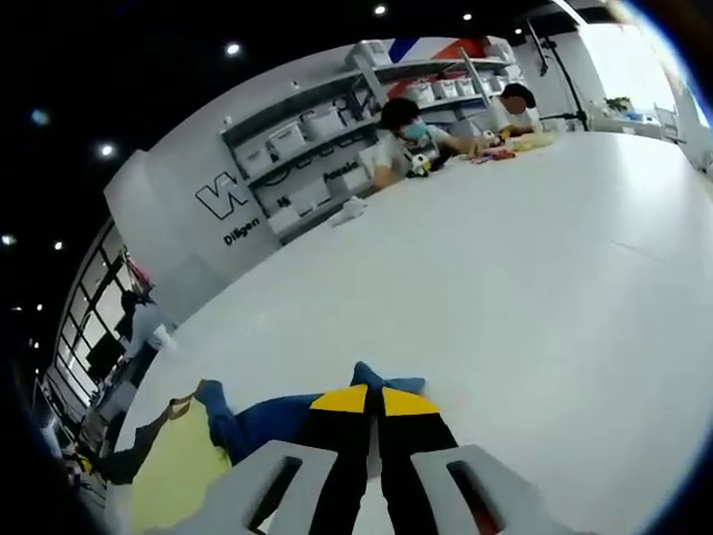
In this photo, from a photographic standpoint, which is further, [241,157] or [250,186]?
[250,186]

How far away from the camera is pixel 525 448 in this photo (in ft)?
0.301

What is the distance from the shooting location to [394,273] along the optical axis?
339 millimetres

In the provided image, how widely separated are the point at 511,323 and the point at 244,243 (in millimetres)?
2648

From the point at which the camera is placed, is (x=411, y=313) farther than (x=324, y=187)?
No

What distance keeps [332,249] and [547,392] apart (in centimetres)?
53.8

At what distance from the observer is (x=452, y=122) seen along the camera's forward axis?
8.321 feet

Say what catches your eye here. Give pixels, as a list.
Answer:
- garment (178, 468)

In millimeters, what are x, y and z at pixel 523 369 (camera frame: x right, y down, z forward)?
(111, 65, 138)

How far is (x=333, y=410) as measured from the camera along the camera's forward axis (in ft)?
0.263

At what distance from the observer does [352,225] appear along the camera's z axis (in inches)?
27.34

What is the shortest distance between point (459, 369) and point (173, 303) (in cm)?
133.5

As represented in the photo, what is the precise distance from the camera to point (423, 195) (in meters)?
0.635

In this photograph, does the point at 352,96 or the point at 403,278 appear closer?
the point at 403,278

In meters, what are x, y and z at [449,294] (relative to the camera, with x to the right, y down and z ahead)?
(0.085, 0.016, 0.248)

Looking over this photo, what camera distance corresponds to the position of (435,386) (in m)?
0.166

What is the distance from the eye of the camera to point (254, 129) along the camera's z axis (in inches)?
70.30

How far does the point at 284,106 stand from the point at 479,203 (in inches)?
86.10
